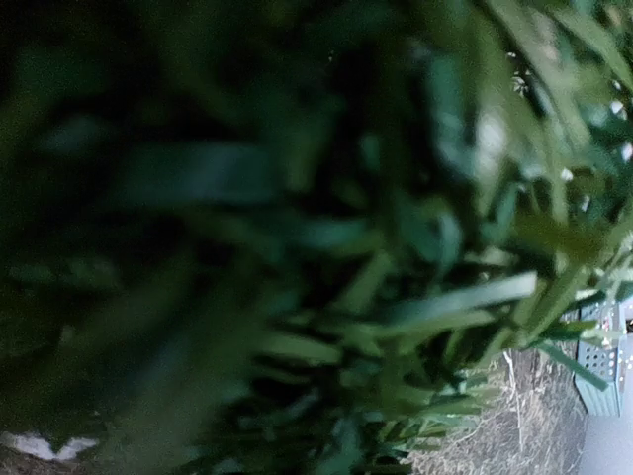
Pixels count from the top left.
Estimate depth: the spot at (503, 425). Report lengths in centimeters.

24.5 cm.

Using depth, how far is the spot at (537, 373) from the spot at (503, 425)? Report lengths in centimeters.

10.5 cm.

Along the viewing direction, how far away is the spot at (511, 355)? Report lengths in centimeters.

26.7 cm.

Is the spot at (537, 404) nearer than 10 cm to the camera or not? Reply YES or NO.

NO.

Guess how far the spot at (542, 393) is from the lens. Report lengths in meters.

0.315 m.

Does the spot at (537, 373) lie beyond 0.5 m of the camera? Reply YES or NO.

NO.

